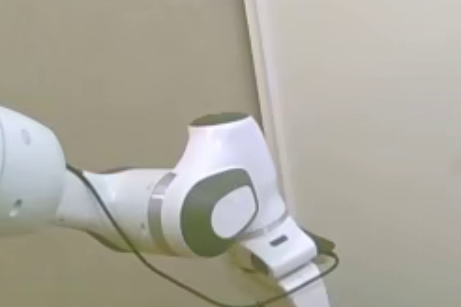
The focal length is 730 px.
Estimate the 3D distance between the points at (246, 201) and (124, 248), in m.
0.15
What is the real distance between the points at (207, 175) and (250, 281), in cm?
21.1
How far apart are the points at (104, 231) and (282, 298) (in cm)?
21.5
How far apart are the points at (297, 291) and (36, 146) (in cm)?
34.2
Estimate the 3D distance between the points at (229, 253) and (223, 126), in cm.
15.7
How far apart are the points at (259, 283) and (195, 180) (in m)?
0.20
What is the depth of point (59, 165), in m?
0.59
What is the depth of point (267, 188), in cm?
82.9
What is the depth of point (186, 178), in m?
0.75
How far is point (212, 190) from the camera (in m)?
0.75
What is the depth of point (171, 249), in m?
0.77
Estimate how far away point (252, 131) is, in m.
0.81
